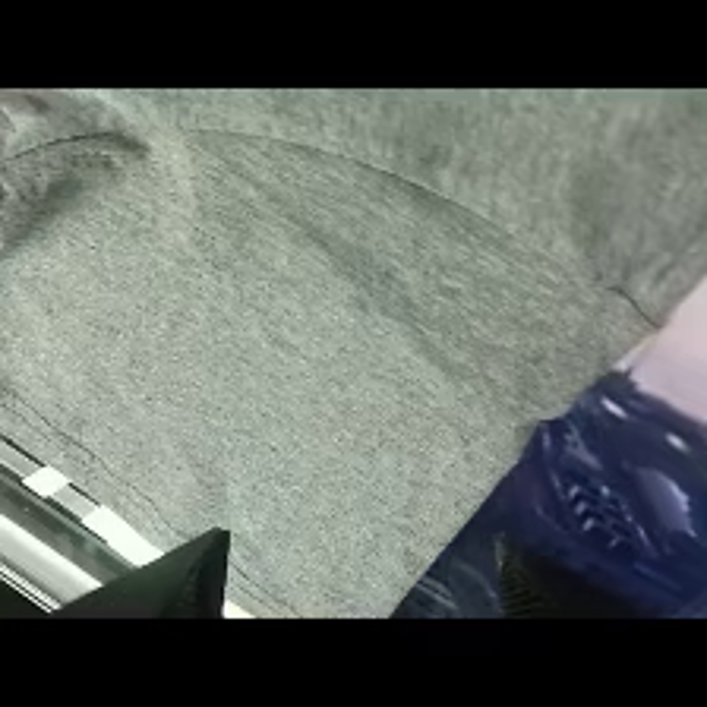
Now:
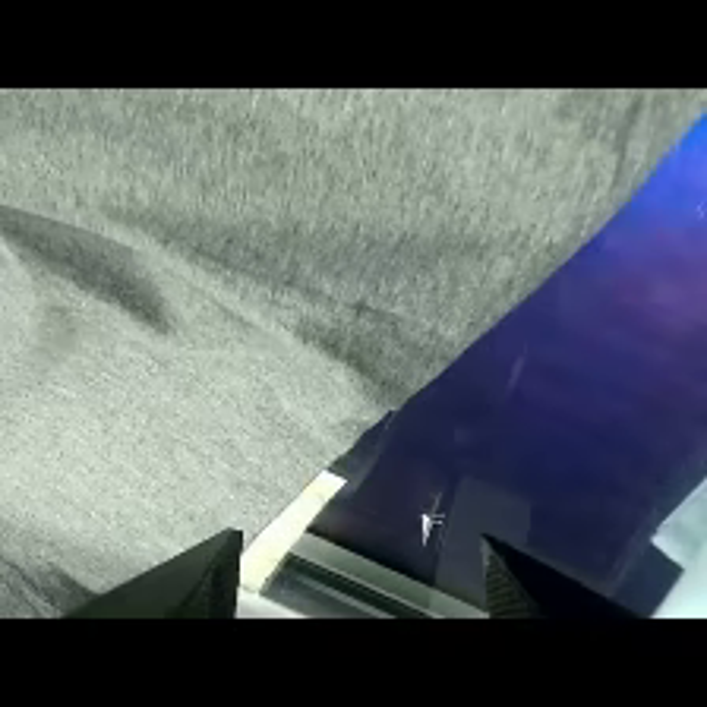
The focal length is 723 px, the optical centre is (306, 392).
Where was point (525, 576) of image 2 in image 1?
on the gripper
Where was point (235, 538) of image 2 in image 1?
on the gripper
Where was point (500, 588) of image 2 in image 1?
on the gripper
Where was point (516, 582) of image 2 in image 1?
on the gripper
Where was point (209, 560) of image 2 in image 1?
on the gripper
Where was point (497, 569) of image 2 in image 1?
on the gripper
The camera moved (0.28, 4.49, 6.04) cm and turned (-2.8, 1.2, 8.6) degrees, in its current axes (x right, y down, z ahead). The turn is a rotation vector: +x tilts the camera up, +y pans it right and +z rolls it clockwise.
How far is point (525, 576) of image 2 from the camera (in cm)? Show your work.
Same point in image 1: it moves with the camera, so can't triangulate
Depth ≈ 13.4 cm
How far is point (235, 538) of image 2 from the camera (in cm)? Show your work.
Same point in image 1: it moves with the camera, so can't triangulate
Depth ≈ 15.9 cm
